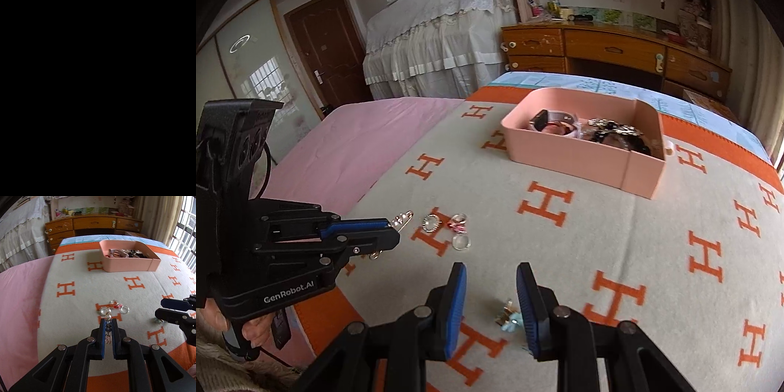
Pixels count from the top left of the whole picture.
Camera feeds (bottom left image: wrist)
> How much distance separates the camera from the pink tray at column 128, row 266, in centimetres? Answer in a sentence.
The camera sees the pink tray at column 128, row 266 at a depth of 23.9 cm.
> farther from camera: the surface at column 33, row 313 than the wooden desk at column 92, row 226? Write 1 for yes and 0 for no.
0
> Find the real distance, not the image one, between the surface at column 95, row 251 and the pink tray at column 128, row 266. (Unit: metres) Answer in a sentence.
The segment joining the surface at column 95, row 251 and the pink tray at column 128, row 266 has a length of 0.149 m.
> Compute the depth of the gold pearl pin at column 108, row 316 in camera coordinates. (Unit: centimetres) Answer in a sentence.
The gold pearl pin at column 108, row 316 is at a depth of 12.9 cm.
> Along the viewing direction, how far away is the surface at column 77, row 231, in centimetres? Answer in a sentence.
The estimated depth of the surface at column 77, row 231 from the camera is 93.2 cm.
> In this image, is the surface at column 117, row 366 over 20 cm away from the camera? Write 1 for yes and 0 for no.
0
